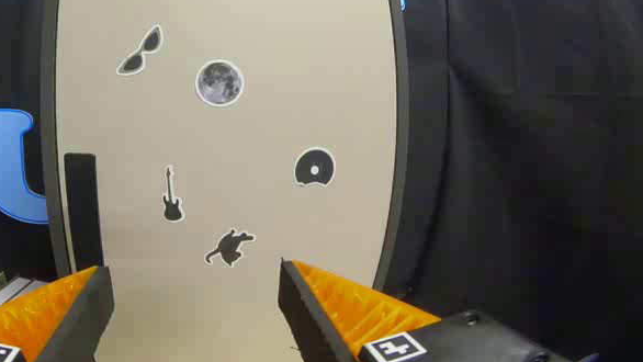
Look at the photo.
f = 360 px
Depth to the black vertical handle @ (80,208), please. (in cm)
It's roughly 28.3 centimeters from the lens.
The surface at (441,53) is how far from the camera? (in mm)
Roughly 1141 millimeters from the viewpoint.
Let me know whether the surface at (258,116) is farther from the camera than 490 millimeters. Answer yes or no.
no
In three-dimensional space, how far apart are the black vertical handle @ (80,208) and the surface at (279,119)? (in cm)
I'd say 21.7 centimeters.
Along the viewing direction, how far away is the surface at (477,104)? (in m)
1.047 meters or so.
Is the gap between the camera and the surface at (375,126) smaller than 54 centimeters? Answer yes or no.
yes
